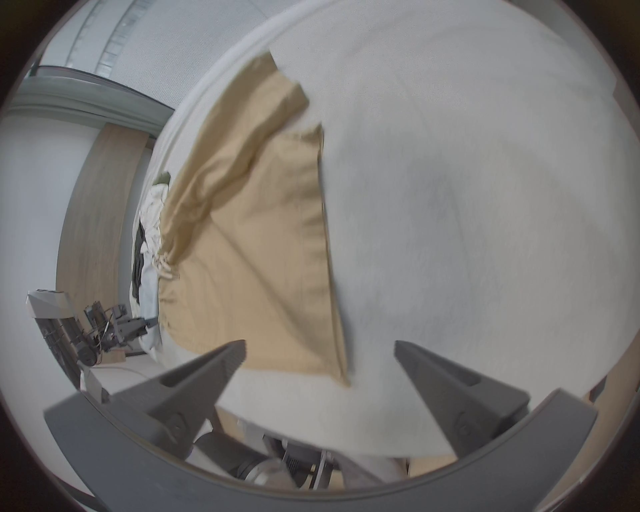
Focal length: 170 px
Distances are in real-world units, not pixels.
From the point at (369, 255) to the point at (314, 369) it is 4.4 inches.
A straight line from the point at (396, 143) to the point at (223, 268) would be 9.2 inches long.
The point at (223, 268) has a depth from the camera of 8.2 inches.
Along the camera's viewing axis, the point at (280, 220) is 6.1 inches out.
